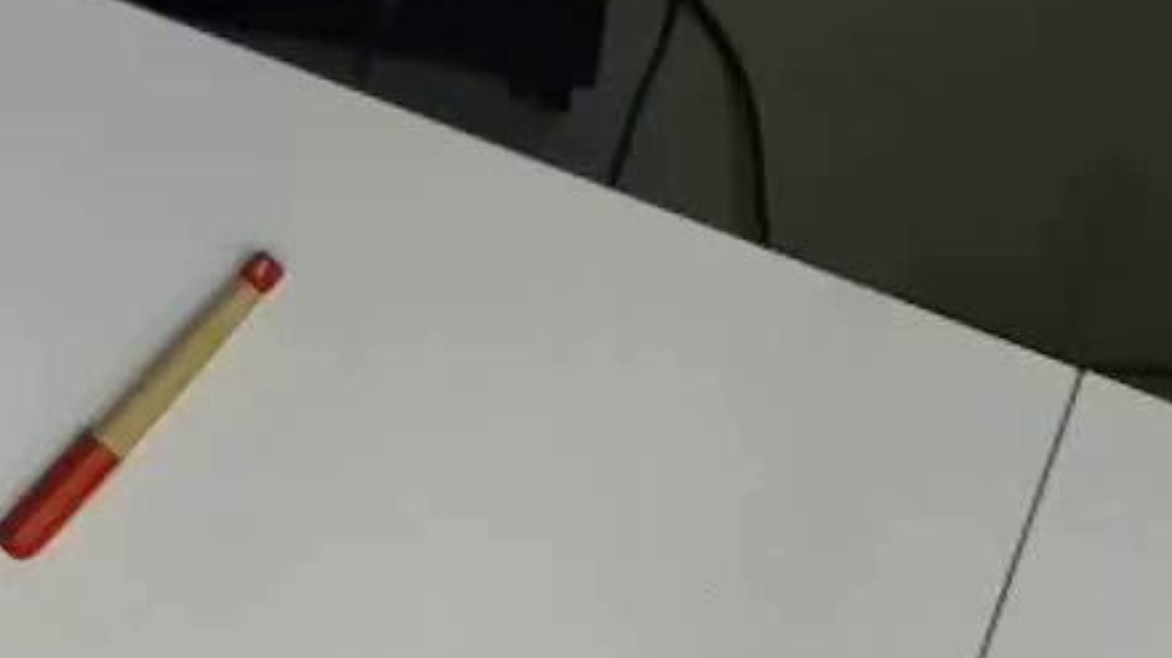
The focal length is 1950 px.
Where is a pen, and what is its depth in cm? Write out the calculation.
Position in the image: (137, 408)
Edges: (3, 552), (278, 262)
Size in the image = √((278 − 3)² + (552 − 262)²) = 400 px
Actual size ≈ 13.2 cm
Depth = focal length × actual size ÷ size in the image = 1950 × 13.2 ÷ 400 = 64.3 cm
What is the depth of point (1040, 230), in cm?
151.4
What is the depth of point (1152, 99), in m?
1.521
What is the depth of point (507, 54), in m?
1.294
